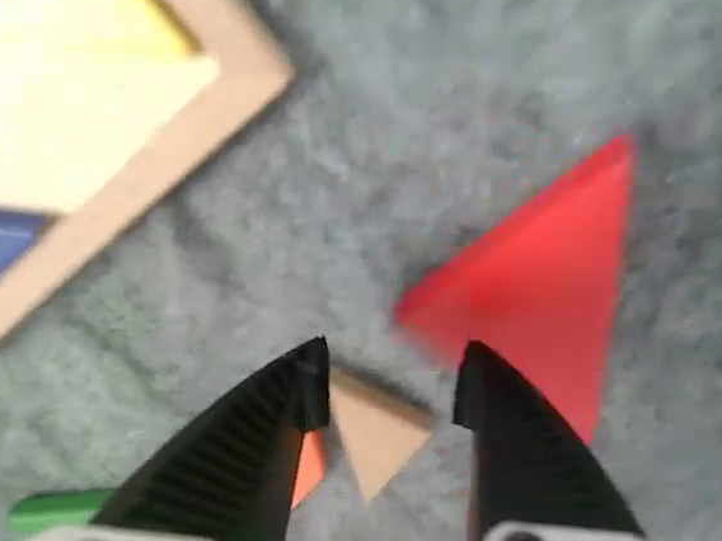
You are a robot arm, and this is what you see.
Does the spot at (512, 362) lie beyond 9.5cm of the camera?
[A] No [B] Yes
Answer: B
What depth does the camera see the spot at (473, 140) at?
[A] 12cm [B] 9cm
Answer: A
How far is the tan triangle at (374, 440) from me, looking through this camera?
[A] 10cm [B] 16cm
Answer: B
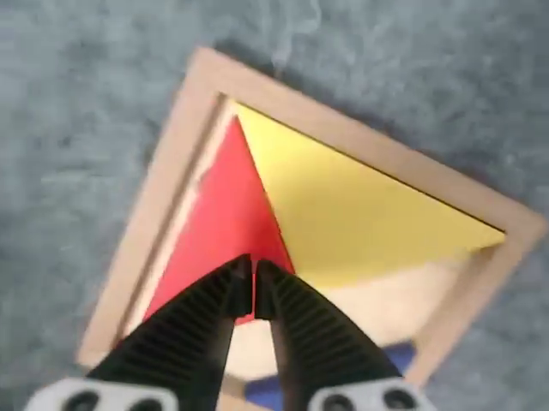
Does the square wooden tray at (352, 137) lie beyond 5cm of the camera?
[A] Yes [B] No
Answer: A
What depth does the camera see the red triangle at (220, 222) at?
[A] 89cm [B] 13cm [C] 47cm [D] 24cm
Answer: B
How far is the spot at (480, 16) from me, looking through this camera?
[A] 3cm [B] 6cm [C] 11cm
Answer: C
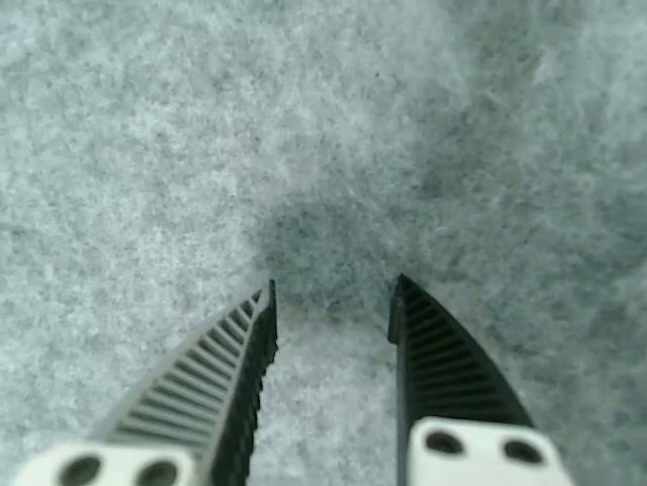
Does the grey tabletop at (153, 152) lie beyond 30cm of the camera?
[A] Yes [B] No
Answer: B
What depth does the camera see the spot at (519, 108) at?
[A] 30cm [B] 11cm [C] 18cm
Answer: B
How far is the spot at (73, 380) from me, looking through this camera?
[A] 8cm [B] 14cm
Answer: B
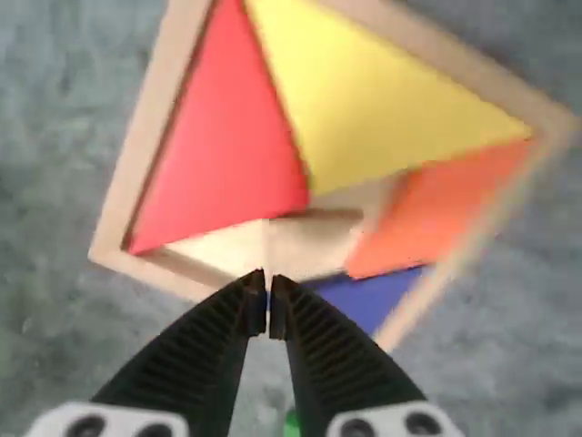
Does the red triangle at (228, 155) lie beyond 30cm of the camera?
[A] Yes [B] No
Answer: B
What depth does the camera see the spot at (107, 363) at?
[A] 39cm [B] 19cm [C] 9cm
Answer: B
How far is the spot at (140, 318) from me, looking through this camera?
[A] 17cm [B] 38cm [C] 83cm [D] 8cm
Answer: A
